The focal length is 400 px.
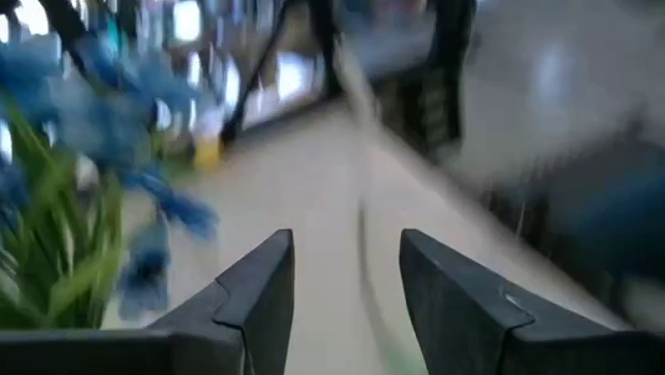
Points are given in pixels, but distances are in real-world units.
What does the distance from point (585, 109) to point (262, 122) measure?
2032 mm

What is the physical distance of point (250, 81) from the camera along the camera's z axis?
28.26 inches

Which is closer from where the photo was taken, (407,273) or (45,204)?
(407,273)

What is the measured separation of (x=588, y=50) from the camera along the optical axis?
8.969ft

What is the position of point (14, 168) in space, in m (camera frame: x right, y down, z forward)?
(-0.118, -0.007, 0.142)

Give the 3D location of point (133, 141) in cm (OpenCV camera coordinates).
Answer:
(-7.7, -1.8, 15.2)

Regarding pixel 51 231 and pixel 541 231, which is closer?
pixel 51 231

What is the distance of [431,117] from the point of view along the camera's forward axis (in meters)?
0.799

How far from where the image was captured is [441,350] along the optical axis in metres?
0.083

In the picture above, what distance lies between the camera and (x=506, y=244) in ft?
1.263

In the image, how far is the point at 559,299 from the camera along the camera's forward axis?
32.8 centimetres

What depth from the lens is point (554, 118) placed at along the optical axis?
2130mm

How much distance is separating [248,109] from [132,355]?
72.9cm

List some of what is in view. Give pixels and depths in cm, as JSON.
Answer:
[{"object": "blue sprays", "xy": [20, 113], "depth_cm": 13.7}]

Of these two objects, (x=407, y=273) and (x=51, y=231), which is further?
(x=51, y=231)

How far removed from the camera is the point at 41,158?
14.5cm

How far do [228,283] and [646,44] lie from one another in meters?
3.339

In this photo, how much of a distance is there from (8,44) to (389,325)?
0.314 metres
